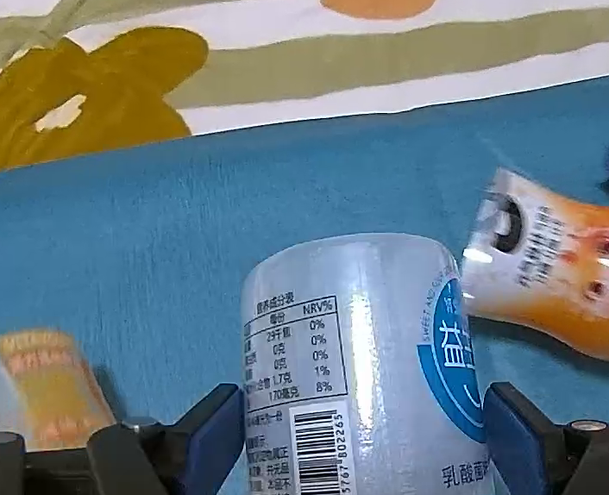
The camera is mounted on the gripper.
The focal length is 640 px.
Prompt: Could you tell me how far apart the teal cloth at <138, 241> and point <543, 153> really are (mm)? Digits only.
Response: 197

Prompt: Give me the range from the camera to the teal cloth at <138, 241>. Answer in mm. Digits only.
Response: 279

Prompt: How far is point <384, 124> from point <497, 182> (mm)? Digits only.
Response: 104

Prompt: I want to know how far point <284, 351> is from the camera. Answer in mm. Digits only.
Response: 139

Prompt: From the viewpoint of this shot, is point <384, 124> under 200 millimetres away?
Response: No

